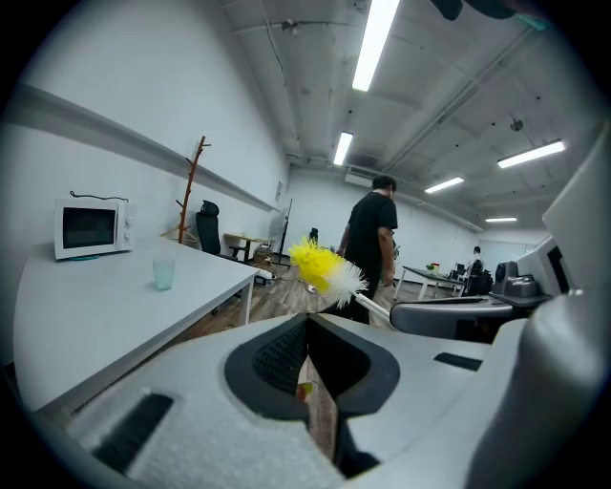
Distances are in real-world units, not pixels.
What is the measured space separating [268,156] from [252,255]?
2189mm

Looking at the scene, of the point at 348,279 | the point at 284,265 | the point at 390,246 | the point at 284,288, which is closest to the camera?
the point at 348,279

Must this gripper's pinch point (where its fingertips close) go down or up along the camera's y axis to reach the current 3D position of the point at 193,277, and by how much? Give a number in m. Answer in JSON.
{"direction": "down", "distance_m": 0.091}

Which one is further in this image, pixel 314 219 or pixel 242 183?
pixel 314 219

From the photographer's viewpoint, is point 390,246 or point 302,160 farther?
point 302,160

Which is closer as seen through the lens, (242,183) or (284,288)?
(242,183)

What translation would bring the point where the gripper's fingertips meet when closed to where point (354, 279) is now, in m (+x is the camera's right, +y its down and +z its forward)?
(0.051, -0.010, 0.054)

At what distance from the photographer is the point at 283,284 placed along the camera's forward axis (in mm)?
2408

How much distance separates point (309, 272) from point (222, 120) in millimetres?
1949

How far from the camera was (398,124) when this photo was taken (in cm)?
195.5

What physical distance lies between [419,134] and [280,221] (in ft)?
13.238

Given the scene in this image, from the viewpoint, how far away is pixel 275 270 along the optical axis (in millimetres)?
2995

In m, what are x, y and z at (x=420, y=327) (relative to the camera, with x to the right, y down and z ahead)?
(0.095, 0.070, 0.090)

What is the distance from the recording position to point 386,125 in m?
2.087

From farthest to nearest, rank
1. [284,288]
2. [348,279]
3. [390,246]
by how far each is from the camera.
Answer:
1. [284,288]
2. [390,246]
3. [348,279]

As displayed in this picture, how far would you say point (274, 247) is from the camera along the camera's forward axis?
14.296ft

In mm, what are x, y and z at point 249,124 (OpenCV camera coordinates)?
(-804, -1710, 1669)

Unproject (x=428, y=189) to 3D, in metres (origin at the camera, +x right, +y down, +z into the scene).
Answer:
(3.074, -1.333, 2.855)

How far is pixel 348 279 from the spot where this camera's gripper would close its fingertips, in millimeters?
70

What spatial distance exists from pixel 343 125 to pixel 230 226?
2875mm

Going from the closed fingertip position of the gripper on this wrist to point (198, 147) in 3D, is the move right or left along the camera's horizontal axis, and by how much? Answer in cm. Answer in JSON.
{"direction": "left", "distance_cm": 102.4}

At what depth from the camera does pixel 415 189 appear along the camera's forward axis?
149.22 inches

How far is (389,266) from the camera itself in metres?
0.990

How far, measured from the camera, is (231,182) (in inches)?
68.69

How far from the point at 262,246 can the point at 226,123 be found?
2720 millimetres

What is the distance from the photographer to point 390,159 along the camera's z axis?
10.133 feet

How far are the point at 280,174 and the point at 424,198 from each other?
177.48 inches
